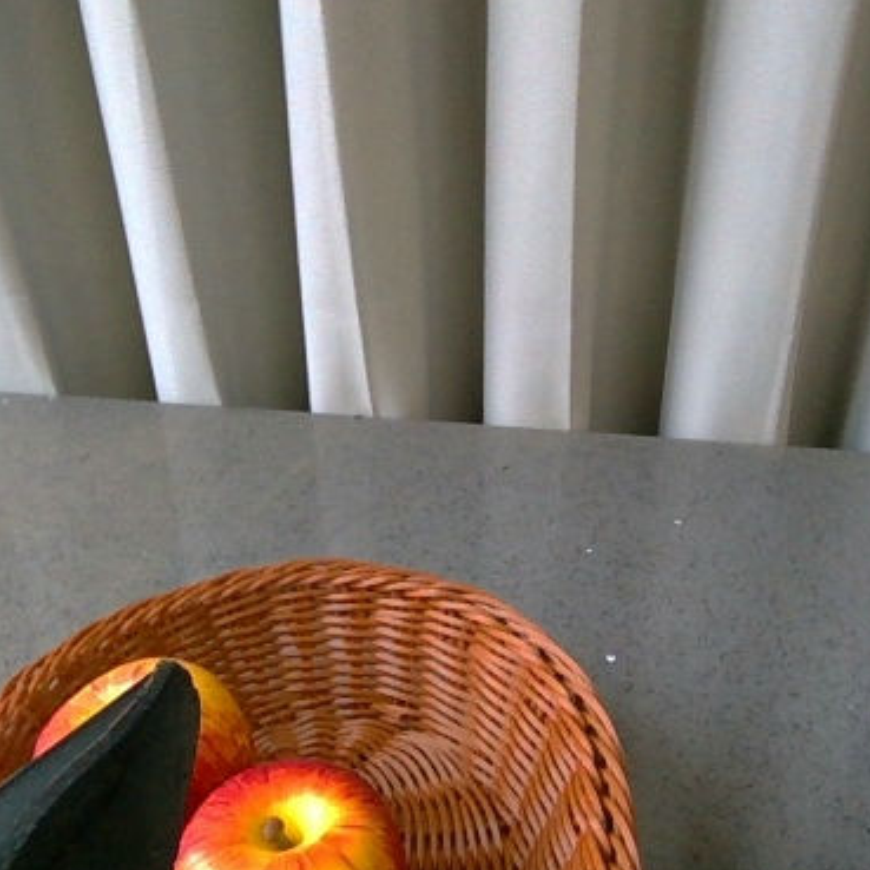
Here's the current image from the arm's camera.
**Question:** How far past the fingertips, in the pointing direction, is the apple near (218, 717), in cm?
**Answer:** Roughly 16.8 centimetres ahead of the tips.

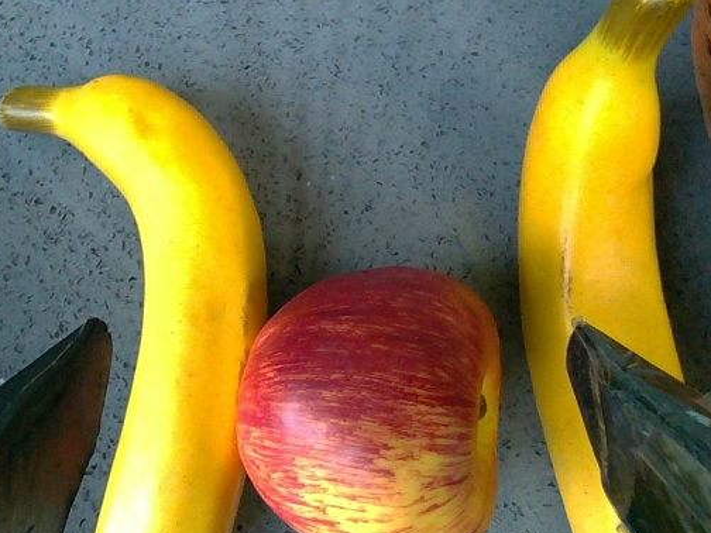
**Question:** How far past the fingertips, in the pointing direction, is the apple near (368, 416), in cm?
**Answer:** Roughly 0.6 centimetres ahead of the tips.

